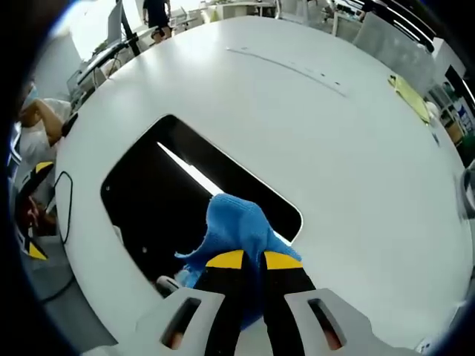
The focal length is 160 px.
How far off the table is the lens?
5.9 inches
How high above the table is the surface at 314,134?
0.0 inches
